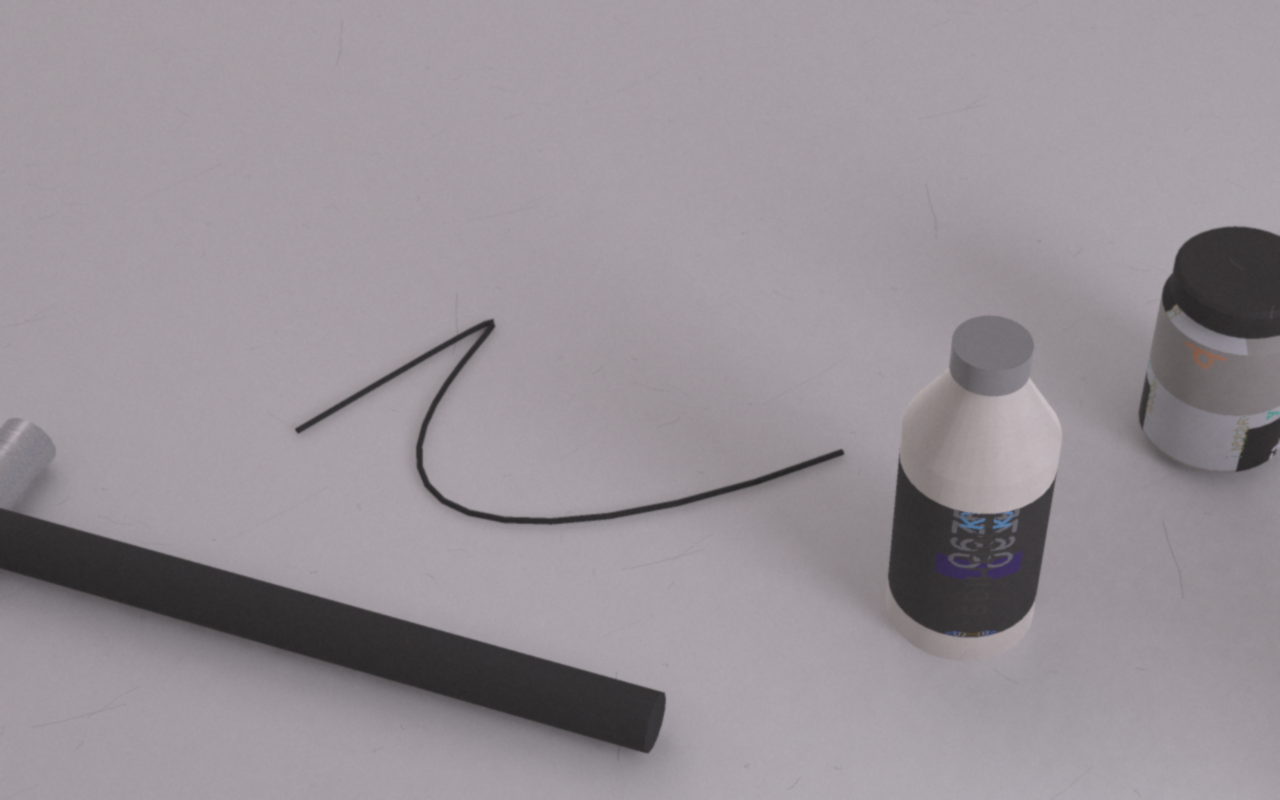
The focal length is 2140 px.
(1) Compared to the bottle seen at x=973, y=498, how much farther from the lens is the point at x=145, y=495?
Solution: Approx. 14.2 cm.
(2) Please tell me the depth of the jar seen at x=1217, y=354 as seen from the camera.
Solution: Approx. 88.7 cm.
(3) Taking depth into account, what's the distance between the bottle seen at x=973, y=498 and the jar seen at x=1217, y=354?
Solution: Approx. 15.4 cm.
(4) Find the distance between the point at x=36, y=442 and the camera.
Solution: Approx. 93.7 cm.
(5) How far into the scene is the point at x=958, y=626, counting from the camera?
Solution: Approx. 85.2 cm.
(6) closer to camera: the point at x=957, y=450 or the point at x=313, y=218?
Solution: The point at x=957, y=450.
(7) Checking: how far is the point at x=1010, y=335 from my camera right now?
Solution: Approx. 78.9 cm.
